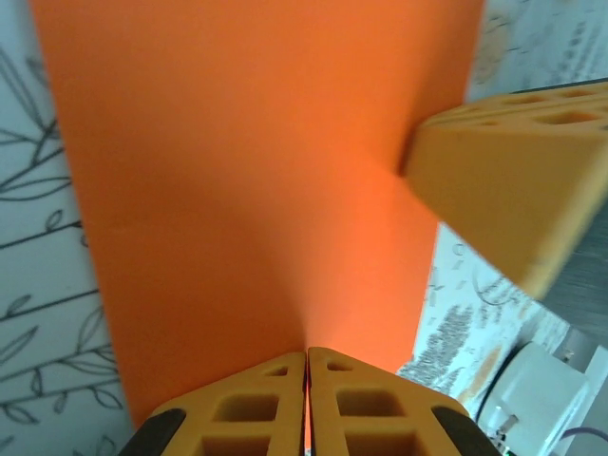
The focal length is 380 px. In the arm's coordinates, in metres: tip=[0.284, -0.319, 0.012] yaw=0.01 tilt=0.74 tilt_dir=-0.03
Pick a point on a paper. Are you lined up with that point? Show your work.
Paper: pixel (256, 161)
Spot straight below the gripper: (302, 363)
Error right in the image ≈ -0.010 m
Error up in the image ≈ 0.054 m
Image right, in the arm's axes = (cos(yaw), sin(yaw)) = (cos(0.01), sin(0.01)) = (1.000, 0.010)
Image up, in the arm's axes = (-sin(yaw), cos(yaw)) = (-0.010, 1.000)
Move = error right × image right + error up × image up = -0.010 × (1.000, 0.010) + 0.054 × (-0.010, 1.000) = (-0.011, 0.054) m
Target = tip + move = (0.284, -0.319) + (-0.011, 0.054) = (0.273, -0.265) m
Distance to move = √((-0.011)² + 0.054²) = 0.055 m
Lined up (within 0.02 m)? 0.055 ≥ 0.02, so no
